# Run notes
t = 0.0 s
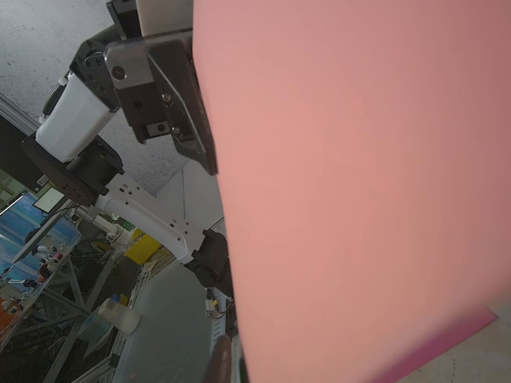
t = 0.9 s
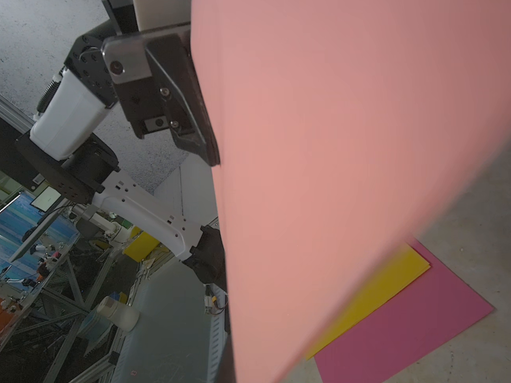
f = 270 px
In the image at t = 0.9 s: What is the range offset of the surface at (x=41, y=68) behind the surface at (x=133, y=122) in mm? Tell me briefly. 424 mm behind.
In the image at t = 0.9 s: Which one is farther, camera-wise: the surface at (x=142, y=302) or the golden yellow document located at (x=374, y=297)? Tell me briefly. The surface at (x=142, y=302).
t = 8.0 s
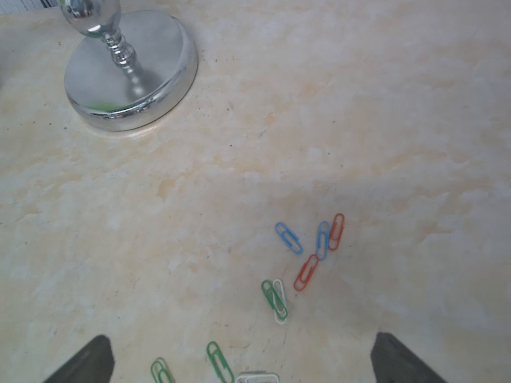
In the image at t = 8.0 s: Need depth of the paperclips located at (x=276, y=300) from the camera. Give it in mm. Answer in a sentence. It's roughly 188 mm from the lens.
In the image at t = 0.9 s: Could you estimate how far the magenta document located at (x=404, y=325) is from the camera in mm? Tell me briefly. Roughly 329 mm.
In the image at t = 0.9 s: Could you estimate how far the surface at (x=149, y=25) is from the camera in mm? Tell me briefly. About 163 mm from the camera.
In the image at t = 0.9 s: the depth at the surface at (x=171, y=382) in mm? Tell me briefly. Depth: 534 mm.
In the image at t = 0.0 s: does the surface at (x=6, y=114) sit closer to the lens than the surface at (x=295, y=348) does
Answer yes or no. No.
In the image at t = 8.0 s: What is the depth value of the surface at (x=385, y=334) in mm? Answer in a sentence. It's roughly 92 mm from the lens.
